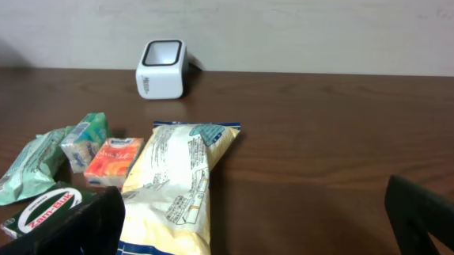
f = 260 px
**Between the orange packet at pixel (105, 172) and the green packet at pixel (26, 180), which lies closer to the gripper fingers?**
The orange packet

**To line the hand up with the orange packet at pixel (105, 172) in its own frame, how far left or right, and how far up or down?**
Left by 17.0 cm and down by 11.9 cm

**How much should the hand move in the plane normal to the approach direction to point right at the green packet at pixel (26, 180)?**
Left by 25.5 cm and down by 12.2 cm

